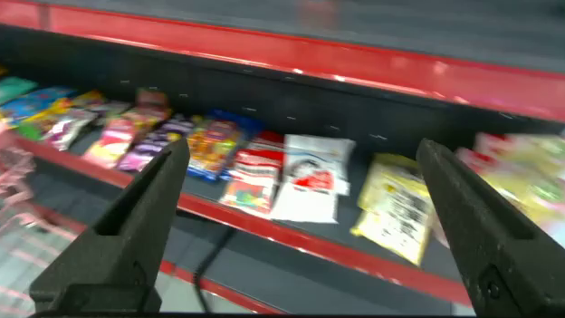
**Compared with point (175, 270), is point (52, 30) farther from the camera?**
No.

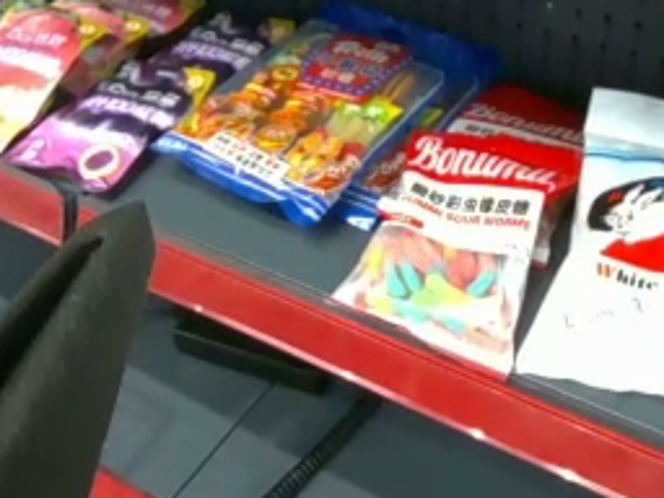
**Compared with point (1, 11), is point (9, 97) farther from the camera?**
No.

